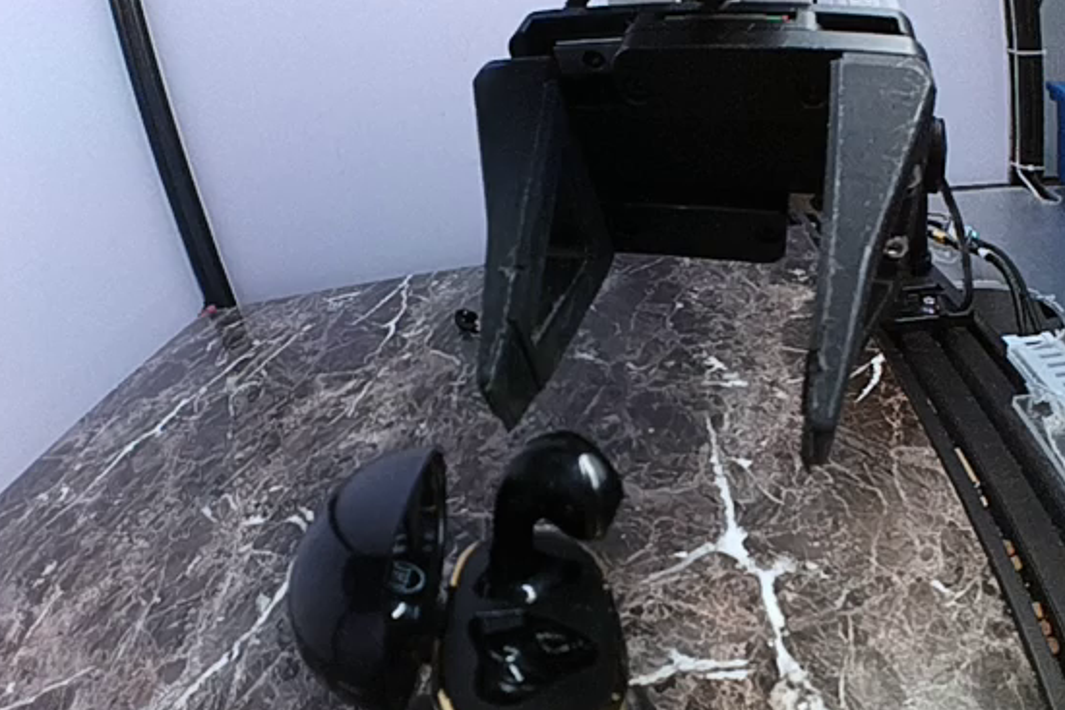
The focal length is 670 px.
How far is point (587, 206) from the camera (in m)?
0.168
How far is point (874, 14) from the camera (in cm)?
12.4
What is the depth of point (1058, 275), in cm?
39.6
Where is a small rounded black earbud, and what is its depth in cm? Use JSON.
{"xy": [562, 480], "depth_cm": 9.6}
